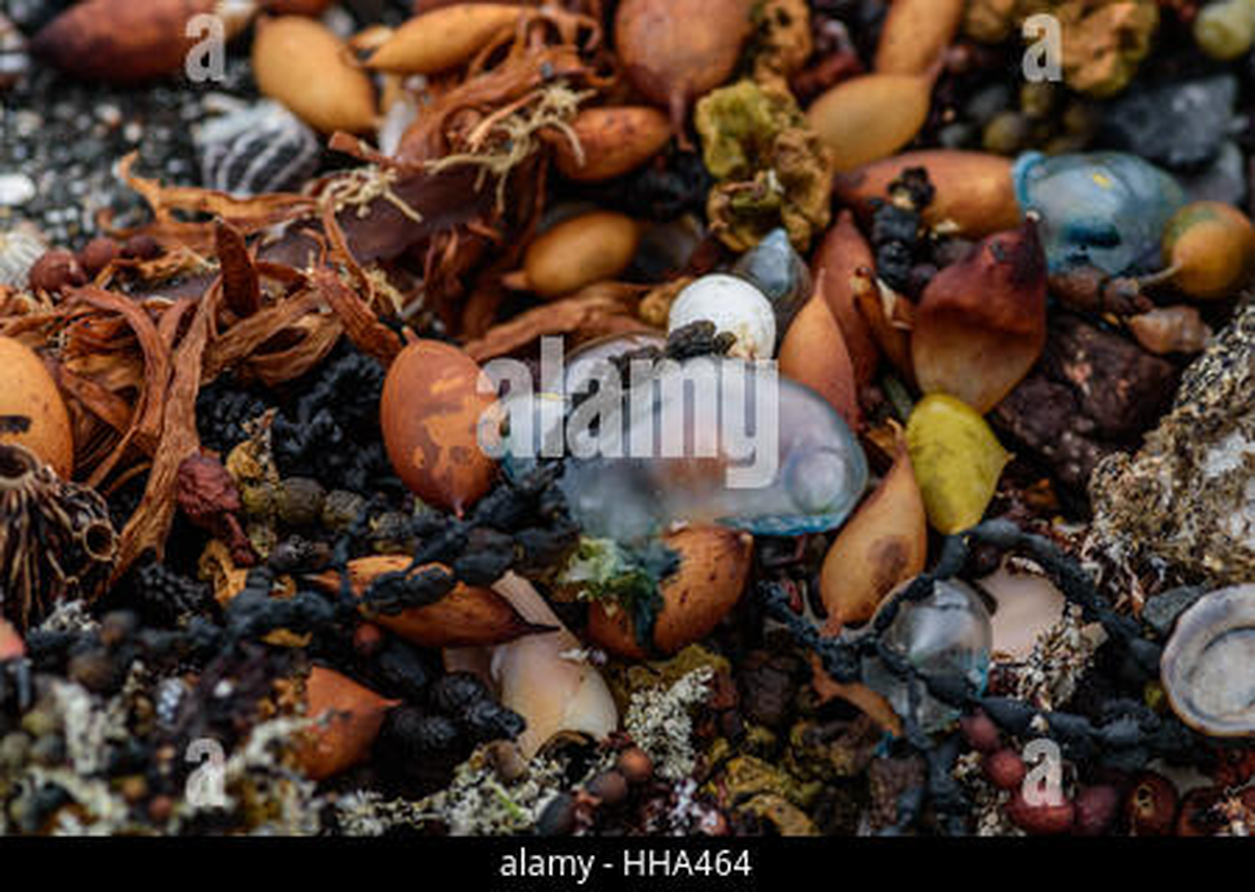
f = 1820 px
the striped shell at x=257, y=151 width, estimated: 18 mm
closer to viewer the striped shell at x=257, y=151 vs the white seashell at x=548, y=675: The white seashell
